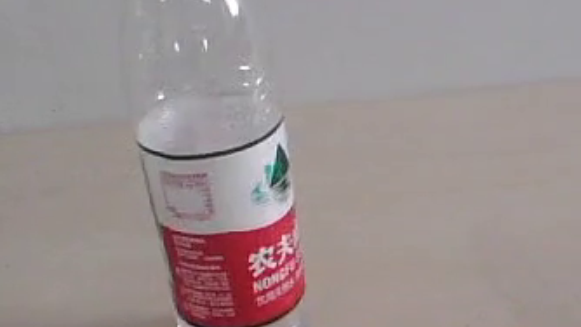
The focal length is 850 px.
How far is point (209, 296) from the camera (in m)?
0.385
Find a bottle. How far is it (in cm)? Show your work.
Pixel: (207, 120)
Edges: (138, 138), (279, 108)
Size in the image = sqrt((279 - 138)^2 + (138 - 108)^2) = 144 px
True size: about 6.0 cm
Depth = focal length * true size / size in the image = 850 * 6.0 / 144 = 35.4 cm
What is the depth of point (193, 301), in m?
0.390
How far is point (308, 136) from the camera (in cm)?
65.6
